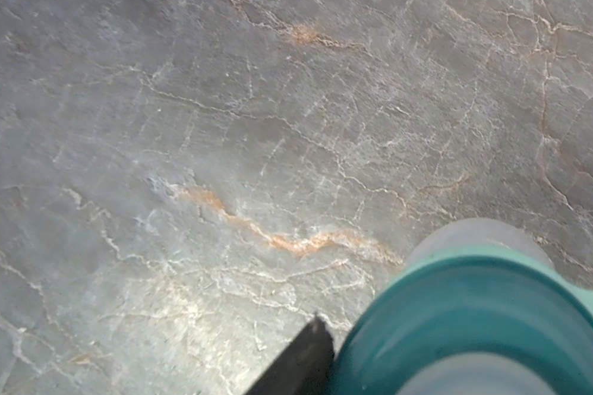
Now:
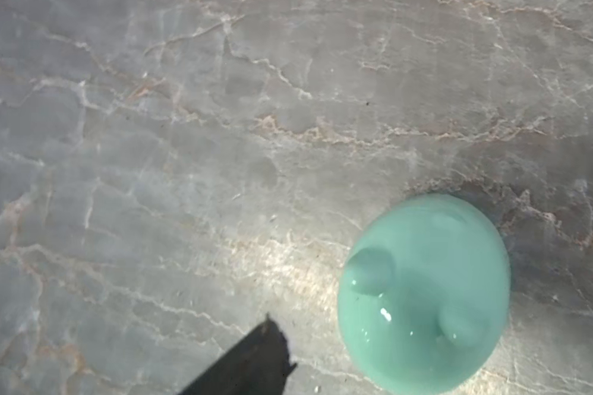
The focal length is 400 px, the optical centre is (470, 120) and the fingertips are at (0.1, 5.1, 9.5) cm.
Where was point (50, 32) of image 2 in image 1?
[6, 261]
